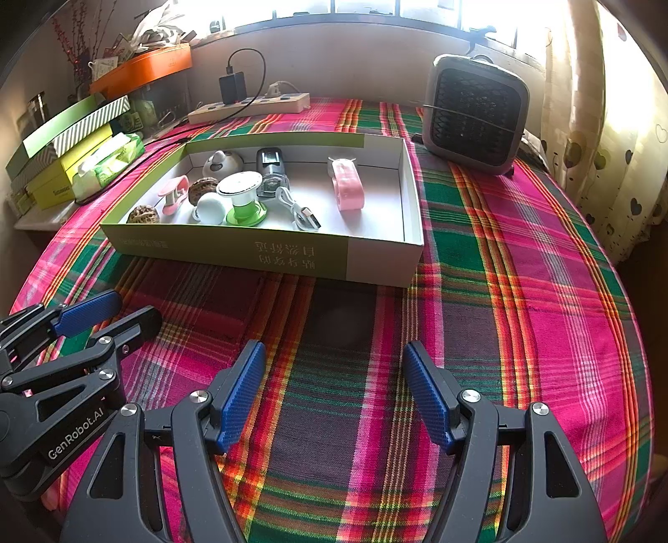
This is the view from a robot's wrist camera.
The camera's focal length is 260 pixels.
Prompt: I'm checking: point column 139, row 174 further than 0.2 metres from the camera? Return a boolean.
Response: True

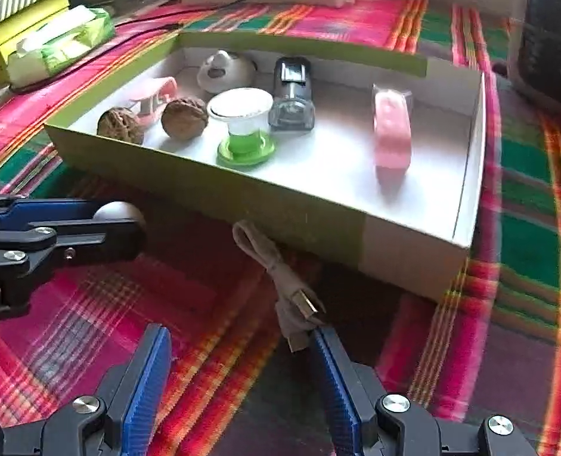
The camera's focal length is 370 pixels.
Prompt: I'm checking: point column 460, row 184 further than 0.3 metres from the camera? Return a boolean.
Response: False

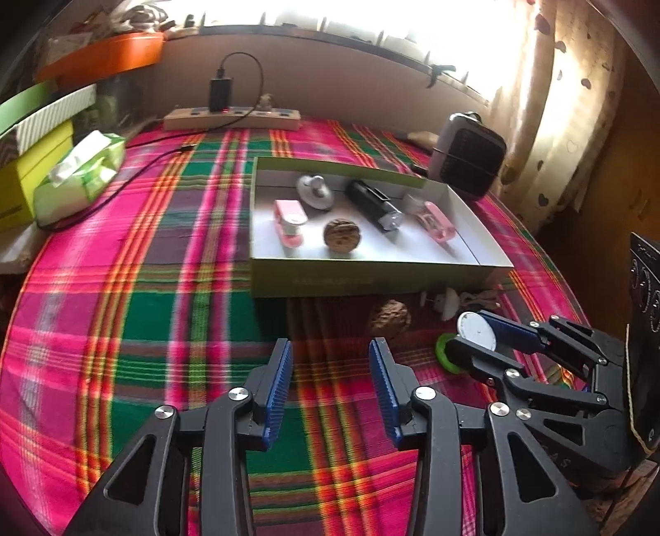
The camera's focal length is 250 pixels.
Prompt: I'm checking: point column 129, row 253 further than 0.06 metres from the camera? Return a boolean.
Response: True

